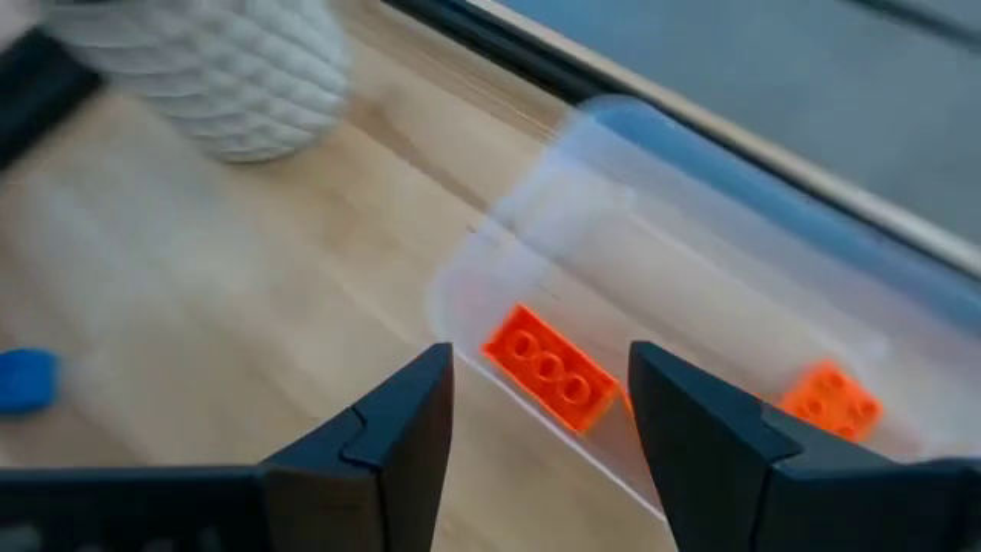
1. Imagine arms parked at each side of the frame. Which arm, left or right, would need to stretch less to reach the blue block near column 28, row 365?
Left
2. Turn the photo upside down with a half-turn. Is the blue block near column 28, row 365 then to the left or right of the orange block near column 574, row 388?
Right
